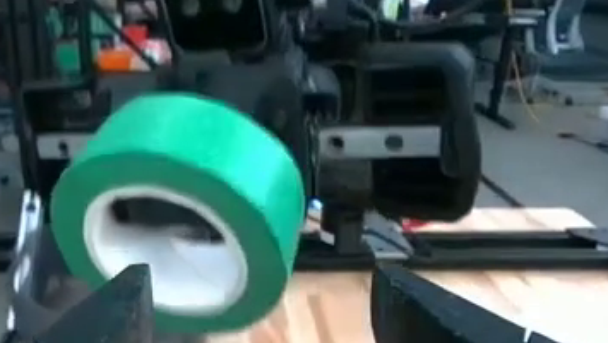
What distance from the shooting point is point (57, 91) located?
22.8cm

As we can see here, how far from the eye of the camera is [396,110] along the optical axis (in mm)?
203

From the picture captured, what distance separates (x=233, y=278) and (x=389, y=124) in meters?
0.091

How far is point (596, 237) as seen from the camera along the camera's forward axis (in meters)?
0.799

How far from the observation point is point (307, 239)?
0.728 metres

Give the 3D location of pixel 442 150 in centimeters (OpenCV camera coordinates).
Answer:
(4.5, -0.7, 19.7)

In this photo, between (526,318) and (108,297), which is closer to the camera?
(108,297)

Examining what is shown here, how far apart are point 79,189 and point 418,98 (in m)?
0.119

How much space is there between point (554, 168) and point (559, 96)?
1830 millimetres

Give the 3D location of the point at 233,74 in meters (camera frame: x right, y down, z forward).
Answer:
(-0.026, -0.035, 0.204)

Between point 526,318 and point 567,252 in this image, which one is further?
point 567,252

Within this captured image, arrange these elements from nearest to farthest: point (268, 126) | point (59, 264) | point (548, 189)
1. point (268, 126)
2. point (59, 264)
3. point (548, 189)

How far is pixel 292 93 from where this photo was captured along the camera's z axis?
0.626 feet

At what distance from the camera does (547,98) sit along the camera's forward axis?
5257mm

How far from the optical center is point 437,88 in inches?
7.69

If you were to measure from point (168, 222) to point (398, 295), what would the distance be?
2.72 inches

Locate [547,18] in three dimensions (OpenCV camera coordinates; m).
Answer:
(2.005, -1.277, 5.081)

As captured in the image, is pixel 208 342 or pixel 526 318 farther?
pixel 526 318

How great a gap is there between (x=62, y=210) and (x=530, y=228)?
796mm

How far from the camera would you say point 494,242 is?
778mm

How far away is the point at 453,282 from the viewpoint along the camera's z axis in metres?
0.703

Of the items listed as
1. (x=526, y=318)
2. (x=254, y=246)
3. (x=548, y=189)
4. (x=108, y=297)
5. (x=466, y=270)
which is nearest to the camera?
(x=108, y=297)

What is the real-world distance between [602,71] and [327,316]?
5.431 meters
